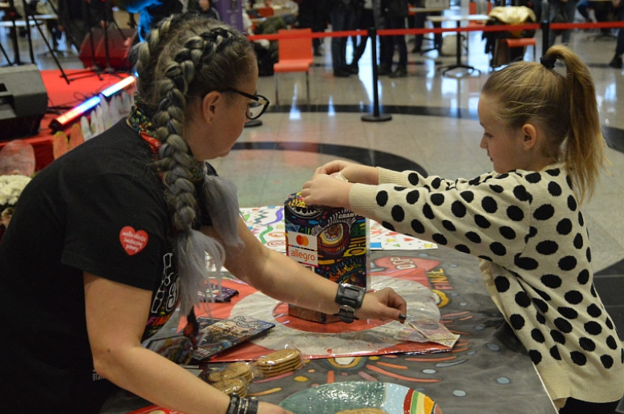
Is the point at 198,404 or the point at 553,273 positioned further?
the point at 553,273

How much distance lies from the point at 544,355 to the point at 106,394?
2.69 ft

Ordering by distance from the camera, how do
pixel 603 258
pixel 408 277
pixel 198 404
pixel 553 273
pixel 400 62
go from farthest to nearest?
pixel 400 62 > pixel 603 258 > pixel 408 277 > pixel 553 273 > pixel 198 404

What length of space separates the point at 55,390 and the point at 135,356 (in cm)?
25

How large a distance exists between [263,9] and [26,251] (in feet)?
37.9

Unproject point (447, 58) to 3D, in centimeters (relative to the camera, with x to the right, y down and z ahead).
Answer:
(223, -242, 1282)

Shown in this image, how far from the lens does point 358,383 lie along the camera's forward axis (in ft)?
4.44

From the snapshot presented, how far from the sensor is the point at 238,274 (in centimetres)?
172

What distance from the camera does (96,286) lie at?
121cm

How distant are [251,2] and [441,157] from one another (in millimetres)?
8508

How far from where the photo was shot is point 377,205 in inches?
61.2

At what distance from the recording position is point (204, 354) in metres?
1.53

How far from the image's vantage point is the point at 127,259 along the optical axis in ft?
3.96

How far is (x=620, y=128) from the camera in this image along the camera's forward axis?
22.4 feet

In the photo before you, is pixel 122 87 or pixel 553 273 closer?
pixel 553 273

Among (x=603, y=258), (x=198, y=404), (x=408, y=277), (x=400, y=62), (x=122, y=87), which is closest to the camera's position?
(x=198, y=404)

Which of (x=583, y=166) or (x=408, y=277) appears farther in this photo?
(x=408, y=277)

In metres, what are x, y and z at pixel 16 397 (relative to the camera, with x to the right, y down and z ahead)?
(-0.52, 0.33, 1.38)

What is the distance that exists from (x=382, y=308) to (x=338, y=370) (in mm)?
201

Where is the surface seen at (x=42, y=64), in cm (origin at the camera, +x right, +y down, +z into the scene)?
(-446, -235, 1321)

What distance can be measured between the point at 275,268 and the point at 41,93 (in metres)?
3.50

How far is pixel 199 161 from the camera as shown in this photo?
4.57 feet

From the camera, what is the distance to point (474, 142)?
661cm
